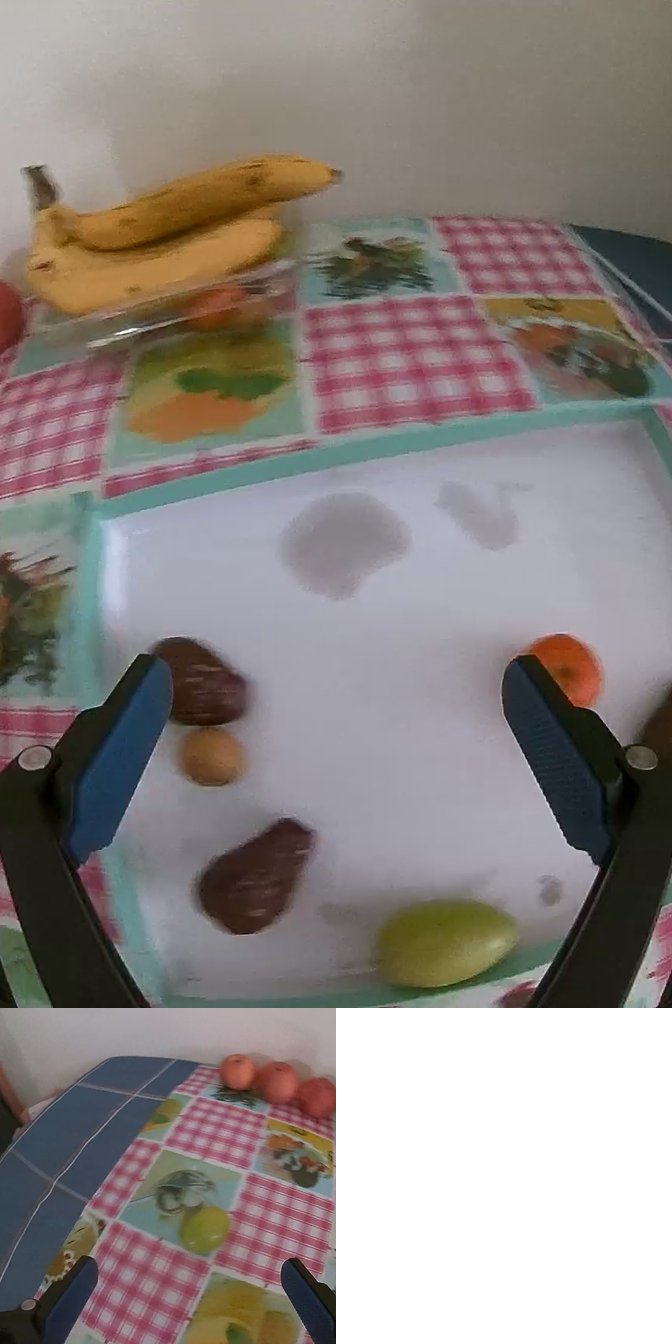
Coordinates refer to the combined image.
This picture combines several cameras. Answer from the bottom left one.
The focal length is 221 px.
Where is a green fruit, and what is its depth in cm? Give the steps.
Position in the image: (205, 1229)
Endpoints: (183, 1244), (227, 1216)
Size in pixels = √((227 - 183)² + (1244 - 1216)²) = 52 px
Physical size ≈ 4.9 cm
Depth = focal length × physical size / size in pixels = 221 × 4.9 / 52 = 20.8 cm
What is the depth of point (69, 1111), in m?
0.365
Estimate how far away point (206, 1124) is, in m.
0.303
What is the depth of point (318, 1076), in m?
0.322
